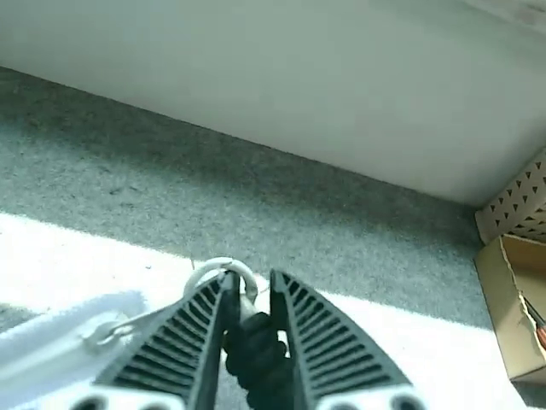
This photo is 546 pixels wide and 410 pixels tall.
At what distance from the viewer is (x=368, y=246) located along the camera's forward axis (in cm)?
43.9

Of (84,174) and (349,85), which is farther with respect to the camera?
(349,85)

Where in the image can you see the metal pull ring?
(220, 266)

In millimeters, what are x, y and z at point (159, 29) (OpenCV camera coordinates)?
(-123, -176, 387)

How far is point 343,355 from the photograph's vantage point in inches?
3.42

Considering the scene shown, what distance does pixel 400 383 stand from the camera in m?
0.078

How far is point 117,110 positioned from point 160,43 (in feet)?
0.313

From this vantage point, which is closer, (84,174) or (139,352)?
(139,352)

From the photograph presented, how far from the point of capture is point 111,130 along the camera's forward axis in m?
0.417

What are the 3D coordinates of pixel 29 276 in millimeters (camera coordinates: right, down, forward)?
(-197, 55, 301)

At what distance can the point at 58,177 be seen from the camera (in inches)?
14.25

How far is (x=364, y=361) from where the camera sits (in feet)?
0.276

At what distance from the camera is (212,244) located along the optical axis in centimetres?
36.9

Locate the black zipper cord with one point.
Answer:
[255, 348]

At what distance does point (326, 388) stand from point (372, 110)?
0.410 m

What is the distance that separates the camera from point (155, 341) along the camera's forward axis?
0.302 feet

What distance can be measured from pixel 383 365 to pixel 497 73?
1.381ft

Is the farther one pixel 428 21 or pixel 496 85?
pixel 496 85

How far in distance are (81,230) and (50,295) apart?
0.200 ft
